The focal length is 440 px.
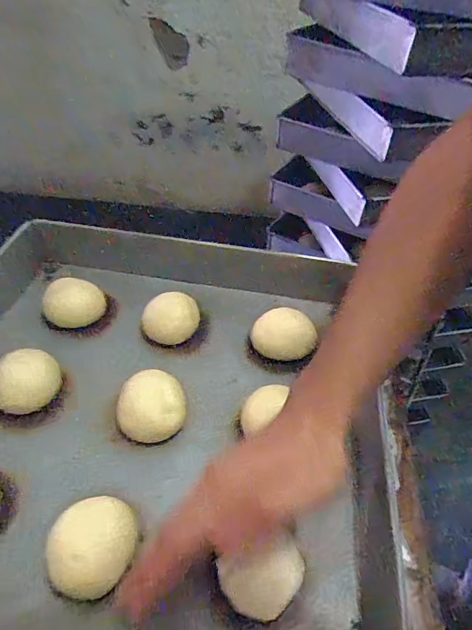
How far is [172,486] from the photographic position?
0.382m

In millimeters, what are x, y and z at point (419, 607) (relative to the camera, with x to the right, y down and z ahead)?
(134, 213, 324)

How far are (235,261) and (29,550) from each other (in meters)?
0.352

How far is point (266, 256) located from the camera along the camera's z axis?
530 millimetres

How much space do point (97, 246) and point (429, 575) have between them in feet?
1.570

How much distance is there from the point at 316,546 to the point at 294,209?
1.078 feet

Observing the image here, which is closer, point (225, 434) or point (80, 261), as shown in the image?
point (225, 434)

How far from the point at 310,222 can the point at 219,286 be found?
5.44 inches

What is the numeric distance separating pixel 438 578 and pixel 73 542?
0.879ft

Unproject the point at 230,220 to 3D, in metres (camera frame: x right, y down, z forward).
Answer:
(-0.006, -0.107, 0.503)

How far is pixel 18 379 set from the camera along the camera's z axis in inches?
16.60

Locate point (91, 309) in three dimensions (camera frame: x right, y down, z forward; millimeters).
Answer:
(-165, -6, 507)

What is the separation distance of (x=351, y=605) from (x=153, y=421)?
207mm

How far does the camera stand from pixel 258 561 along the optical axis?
1.124 ft

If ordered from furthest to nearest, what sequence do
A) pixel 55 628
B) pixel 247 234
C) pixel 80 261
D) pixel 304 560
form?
pixel 80 261
pixel 247 234
pixel 304 560
pixel 55 628

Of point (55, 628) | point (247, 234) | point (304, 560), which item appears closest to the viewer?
point (55, 628)

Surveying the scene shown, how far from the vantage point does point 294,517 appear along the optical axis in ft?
1.208

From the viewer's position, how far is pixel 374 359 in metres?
0.419

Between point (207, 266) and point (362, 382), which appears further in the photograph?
point (207, 266)

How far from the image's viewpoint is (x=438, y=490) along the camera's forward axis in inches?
13.99

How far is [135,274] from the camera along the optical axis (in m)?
0.567

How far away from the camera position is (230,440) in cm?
41.1

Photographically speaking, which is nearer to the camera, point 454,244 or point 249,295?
point 454,244
